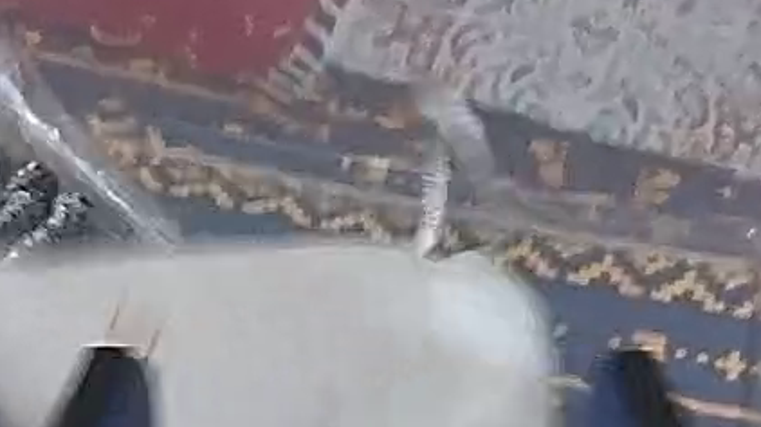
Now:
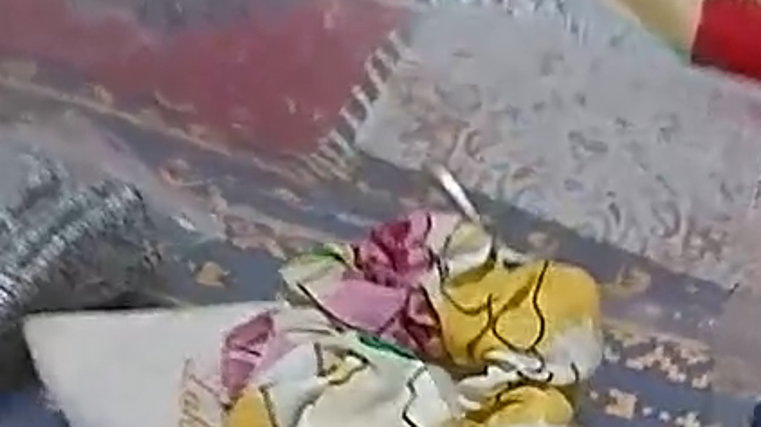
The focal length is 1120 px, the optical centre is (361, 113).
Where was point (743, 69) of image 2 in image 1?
out of view
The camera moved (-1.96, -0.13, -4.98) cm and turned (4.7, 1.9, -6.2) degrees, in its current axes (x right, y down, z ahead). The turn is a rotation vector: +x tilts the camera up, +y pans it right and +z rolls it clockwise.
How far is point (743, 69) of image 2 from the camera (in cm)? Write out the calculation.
In image 1: out of view, so can't triangulate
Depth by eye ≈ 46.5 cm
